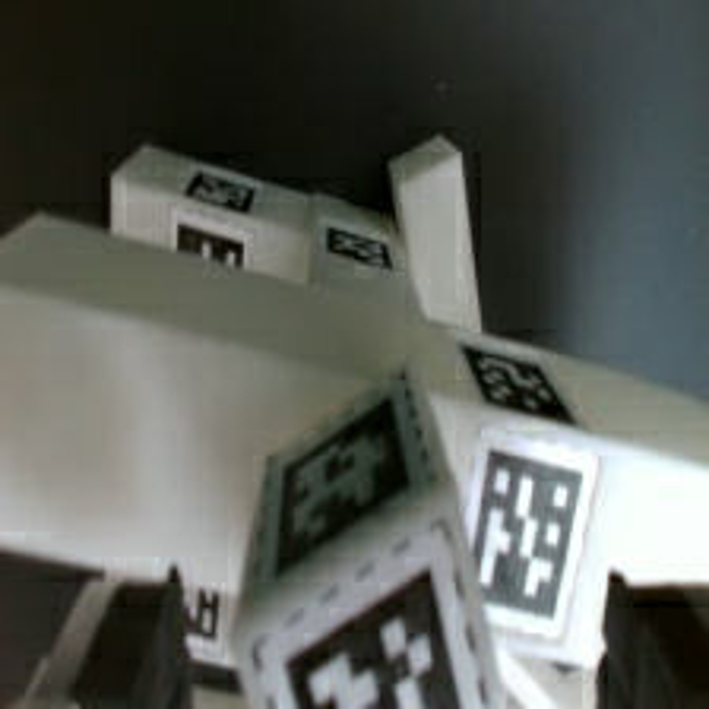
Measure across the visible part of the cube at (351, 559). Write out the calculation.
Actual size ≈ 3.0 cm
Edge pixels: (246, 584), (459, 535)
Size in pixels = √((459 − 246)² + (584 − 535)²) = 219 px
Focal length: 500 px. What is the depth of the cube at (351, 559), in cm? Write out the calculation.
Distance = focal length × actual size / size in pixels = 500 × 3.0 / 219 = 6.8 cm
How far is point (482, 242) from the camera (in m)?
0.20
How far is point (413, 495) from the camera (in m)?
0.07
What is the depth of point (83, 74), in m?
0.17
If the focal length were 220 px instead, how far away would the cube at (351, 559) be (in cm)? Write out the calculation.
Distance = focal length × actual size / size in pixels = 220 × 3.0 / 219 = 3.0 cm
